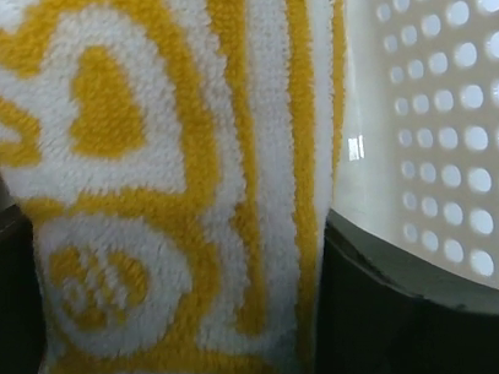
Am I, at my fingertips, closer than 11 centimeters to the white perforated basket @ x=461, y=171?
Yes.
